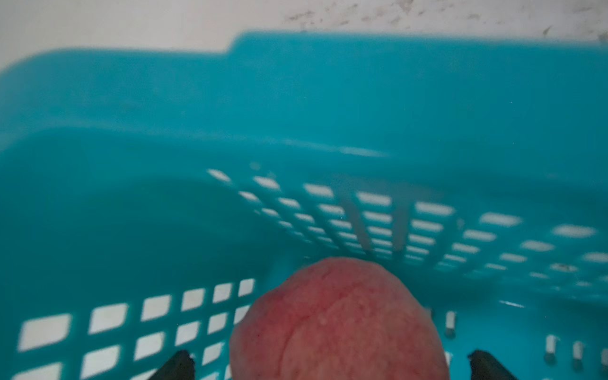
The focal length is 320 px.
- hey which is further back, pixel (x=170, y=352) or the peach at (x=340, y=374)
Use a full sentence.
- Depth comparison of pixel (x=170, y=352) and the peach at (x=340, y=374): the farther is pixel (x=170, y=352).
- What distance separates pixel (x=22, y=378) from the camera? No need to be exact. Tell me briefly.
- From the lens, pixel (x=22, y=378) is about 0.07m away.
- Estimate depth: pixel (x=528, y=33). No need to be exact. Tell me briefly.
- Pixel (x=528, y=33) sits 0.13m from the camera.
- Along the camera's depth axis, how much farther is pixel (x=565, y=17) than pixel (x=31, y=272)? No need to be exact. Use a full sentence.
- The distance from the camera to pixel (x=565, y=17) exceeds that to pixel (x=31, y=272) by 0.05m.
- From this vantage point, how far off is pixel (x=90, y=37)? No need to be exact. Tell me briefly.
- The distance from the camera to pixel (x=90, y=37) is 0.20m.
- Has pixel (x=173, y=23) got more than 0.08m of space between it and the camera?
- Yes.
